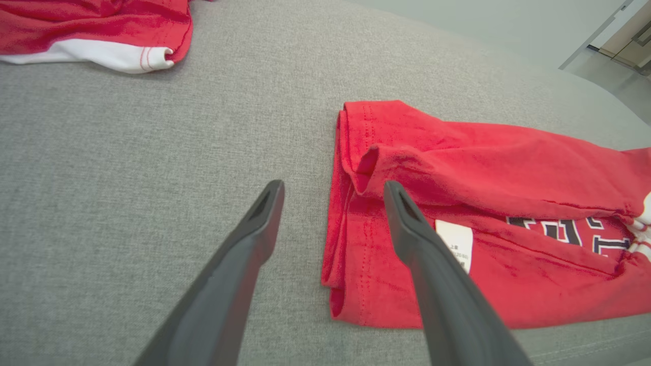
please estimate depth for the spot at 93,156 13.2 cm
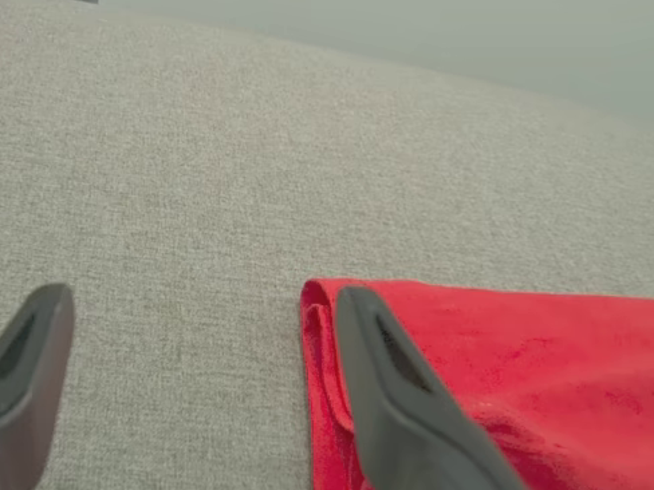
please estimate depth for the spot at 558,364 23.7 cm
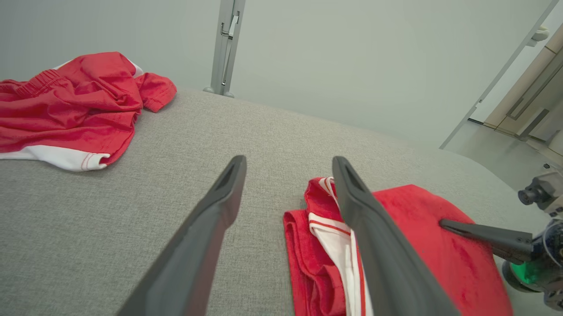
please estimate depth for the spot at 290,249 19.2 cm
